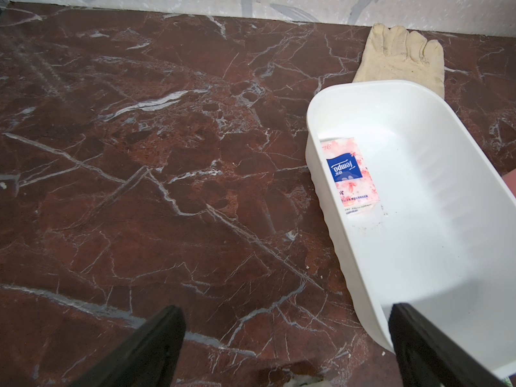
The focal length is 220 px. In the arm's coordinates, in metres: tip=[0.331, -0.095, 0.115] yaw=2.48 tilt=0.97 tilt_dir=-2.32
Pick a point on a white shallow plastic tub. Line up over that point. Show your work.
White shallow plastic tub: at (362, 87)
Spot straight below the gripper: (270, 316)
Error right in the image ≈ 0.089 m
Error up in the image ≈ 0.202 m
Image right, in the arm's axes = (cos(yaw), sin(yaw)) = (cos(2.48), sin(2.48)) = (-0.789, 0.614)
Image up, in the arm's axes = (-sin(yaw), cos(yaw)) = (-0.614, -0.789)
Move = error right × image right + error up × image up = 0.089 × (-0.789, 0.614) + 0.202 × (-0.614, -0.789) = (-0.194, -0.105) m
Goal = tip + move = (0.331, -0.095) + (-0.194, -0.105) = (0.137, -0.200) m
Distance to move = √((-0.194)² + (-0.105)²) = 0.221 m
Lined up to begin with (within 0.02 m)? 0.221 ≥ 0.02, so no
